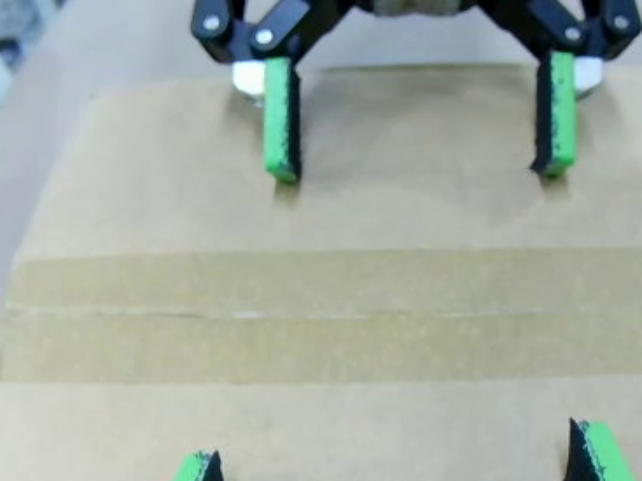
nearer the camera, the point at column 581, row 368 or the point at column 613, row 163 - The point at column 581, row 368.
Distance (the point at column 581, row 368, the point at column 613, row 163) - 9 cm.
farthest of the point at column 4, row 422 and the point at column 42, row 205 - The point at column 42, row 205.
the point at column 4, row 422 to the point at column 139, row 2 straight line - 47 cm.
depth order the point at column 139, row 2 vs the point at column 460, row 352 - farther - The point at column 139, row 2.
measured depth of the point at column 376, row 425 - 17 cm.
